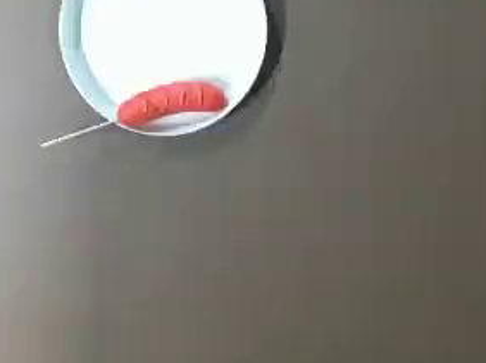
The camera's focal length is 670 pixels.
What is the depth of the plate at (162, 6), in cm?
59.9
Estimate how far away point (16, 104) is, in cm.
63.5
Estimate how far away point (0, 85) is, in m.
0.632
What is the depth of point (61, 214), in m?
0.659
